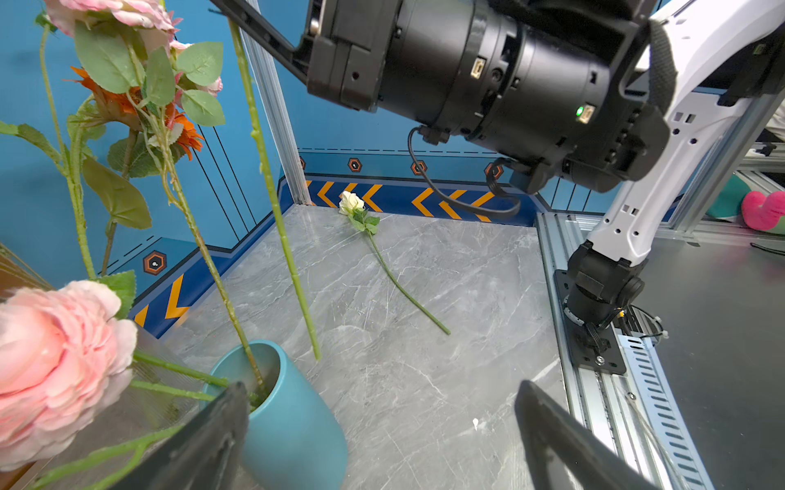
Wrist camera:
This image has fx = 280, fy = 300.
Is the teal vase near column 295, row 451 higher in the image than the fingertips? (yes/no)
No

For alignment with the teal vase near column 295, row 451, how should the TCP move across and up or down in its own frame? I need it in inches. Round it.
left: 3, down: 7

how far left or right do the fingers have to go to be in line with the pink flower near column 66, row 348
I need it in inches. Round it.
left: 6

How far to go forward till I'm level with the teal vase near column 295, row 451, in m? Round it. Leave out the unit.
0.08

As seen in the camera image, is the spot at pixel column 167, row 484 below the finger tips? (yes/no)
Yes

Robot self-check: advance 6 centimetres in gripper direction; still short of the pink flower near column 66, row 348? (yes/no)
No

